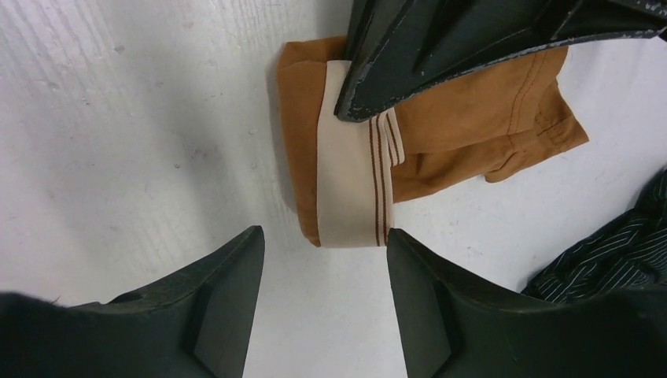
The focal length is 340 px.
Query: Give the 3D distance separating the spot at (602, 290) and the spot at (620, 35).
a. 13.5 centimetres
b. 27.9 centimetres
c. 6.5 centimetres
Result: b. 27.9 centimetres
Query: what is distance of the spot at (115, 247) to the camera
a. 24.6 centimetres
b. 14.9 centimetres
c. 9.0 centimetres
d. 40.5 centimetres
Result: b. 14.9 centimetres
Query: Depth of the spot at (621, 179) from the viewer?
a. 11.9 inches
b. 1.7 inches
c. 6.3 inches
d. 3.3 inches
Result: a. 11.9 inches
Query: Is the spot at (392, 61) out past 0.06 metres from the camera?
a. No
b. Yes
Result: b. Yes
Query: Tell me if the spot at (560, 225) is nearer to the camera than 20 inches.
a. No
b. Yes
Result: b. Yes
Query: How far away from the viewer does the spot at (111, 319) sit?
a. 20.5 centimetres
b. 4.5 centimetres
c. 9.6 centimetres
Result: b. 4.5 centimetres
